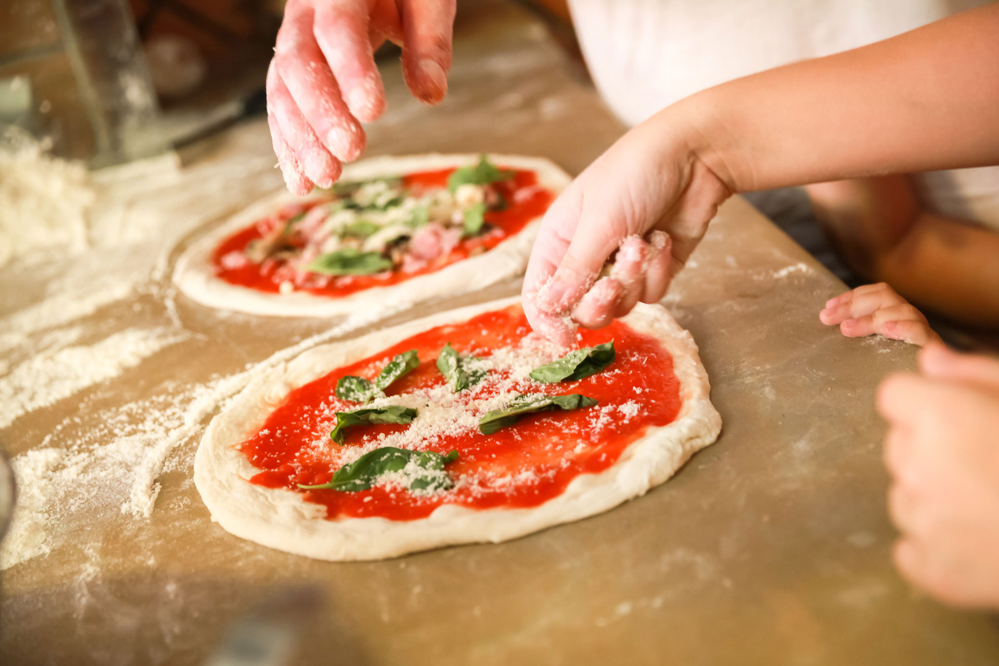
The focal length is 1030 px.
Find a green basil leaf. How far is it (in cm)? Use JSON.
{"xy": [391, 464], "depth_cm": 53.2}
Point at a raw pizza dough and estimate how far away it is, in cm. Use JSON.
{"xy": [446, 521], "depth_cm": 49.7}
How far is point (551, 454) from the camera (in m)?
0.530
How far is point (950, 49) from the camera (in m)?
0.481
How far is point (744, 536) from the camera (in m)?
0.475
